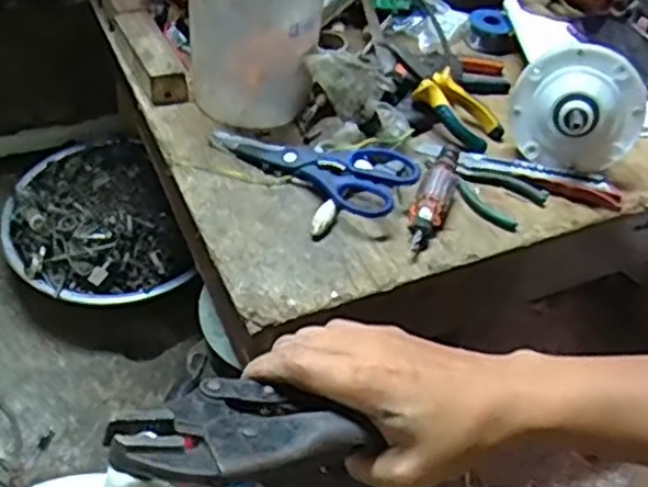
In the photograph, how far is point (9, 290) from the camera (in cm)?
99.5

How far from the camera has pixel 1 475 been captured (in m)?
0.806

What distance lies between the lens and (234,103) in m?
0.758

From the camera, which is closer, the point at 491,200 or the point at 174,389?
the point at 491,200

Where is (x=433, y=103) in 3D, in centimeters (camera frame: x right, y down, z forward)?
(11.3, -14.4, 76.8)

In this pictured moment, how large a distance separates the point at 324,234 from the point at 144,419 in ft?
1.160

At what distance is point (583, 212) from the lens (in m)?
0.719

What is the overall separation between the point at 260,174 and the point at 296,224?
0.234 ft

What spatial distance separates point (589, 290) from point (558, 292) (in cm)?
5.4

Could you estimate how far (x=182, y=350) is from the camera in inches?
38.02

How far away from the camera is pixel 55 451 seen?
2.790 ft

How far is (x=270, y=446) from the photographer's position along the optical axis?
340 mm

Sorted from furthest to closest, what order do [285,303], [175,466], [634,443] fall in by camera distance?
1. [285,303]
2. [634,443]
3. [175,466]

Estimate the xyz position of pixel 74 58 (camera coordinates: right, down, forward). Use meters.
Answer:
(-0.365, -0.270, 1.070)

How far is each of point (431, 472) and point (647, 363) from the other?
0.436 feet

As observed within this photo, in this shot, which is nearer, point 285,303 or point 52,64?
point 285,303

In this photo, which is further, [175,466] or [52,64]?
[52,64]

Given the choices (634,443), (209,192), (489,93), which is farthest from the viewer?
(489,93)

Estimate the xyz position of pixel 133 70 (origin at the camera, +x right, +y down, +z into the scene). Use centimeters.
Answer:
(-20.3, -18.3, 78.1)

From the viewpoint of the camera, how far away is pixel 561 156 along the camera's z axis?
74.2 cm

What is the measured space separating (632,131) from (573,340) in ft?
1.388

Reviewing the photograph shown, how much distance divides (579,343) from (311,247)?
56.9 centimetres

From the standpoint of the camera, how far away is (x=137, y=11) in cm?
81.8
